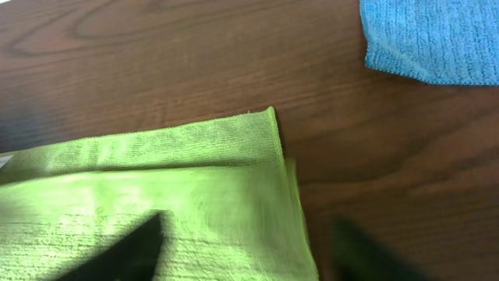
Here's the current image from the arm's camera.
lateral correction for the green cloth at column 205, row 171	left
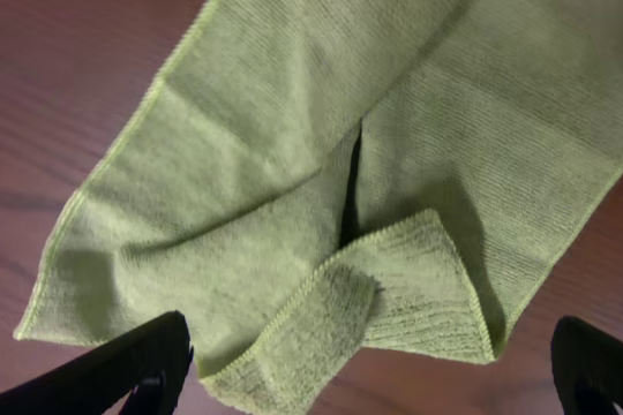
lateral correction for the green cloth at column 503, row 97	right
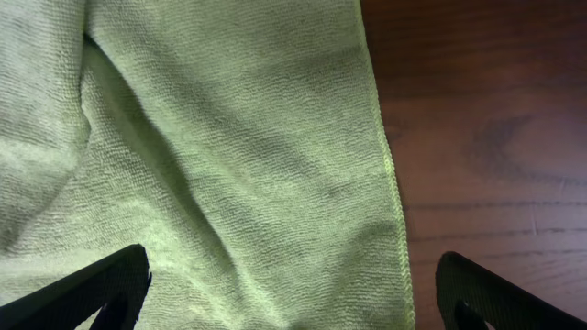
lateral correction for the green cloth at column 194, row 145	left
